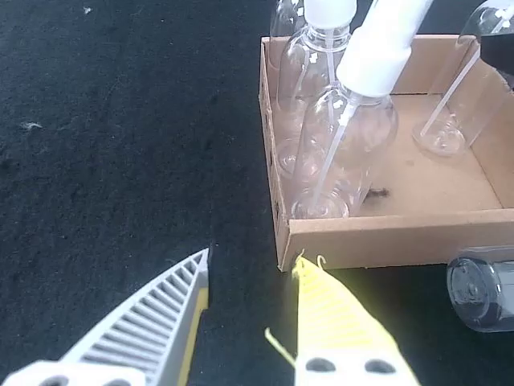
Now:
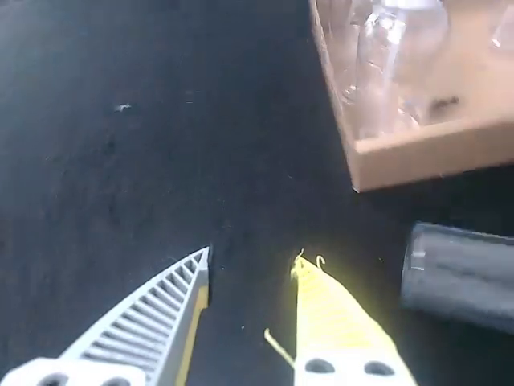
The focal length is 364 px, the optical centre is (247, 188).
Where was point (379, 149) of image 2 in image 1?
[312, 233]
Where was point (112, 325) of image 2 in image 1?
on the gripper
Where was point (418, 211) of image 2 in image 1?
hidden
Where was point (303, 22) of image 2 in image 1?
[248, 84]
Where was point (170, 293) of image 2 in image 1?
on the gripper
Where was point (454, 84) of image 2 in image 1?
[384, 174]
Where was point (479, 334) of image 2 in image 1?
out of view
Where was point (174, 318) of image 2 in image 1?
on the gripper
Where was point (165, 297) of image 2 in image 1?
on the gripper
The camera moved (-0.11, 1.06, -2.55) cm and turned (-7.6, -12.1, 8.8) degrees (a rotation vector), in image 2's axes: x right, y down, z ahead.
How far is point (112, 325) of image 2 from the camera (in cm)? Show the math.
In image 1: it moves with the camera, so can't triangulate
Depth ≈ 8.7 cm
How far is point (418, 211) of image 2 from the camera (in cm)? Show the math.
In image 1: hidden, so can't triangulate
Depth ≈ 22.1 cm
